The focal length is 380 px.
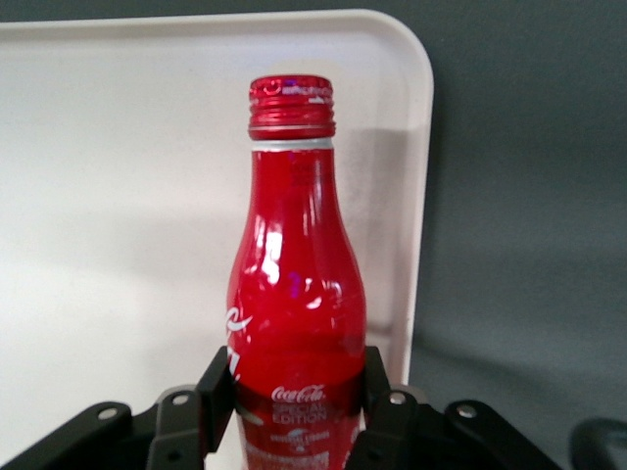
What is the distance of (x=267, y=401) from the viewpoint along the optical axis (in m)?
0.125

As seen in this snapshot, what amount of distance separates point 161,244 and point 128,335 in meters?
0.058

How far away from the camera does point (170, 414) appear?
100 millimetres

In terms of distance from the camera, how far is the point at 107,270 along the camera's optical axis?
22.3cm

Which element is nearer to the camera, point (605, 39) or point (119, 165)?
point (605, 39)

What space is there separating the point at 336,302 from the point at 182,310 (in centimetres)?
12.6

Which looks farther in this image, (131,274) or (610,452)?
(131,274)

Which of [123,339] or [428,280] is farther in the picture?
[123,339]

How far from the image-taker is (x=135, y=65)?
0.703ft

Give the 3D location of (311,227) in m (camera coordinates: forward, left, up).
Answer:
(0.119, 0.002, 0.002)

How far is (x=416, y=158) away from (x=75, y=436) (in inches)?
6.47

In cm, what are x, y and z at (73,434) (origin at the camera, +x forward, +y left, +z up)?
(9.2, 6.0, -4.9)

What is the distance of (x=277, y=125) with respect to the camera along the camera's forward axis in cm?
11.4

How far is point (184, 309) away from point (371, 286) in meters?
0.107

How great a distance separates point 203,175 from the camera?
0.210 metres

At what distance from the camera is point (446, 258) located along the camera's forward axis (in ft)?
0.621

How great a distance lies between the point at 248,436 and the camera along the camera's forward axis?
13.4cm

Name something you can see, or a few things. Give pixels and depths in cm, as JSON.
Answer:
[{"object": "tray", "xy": [118, 195], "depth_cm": 22.1}]
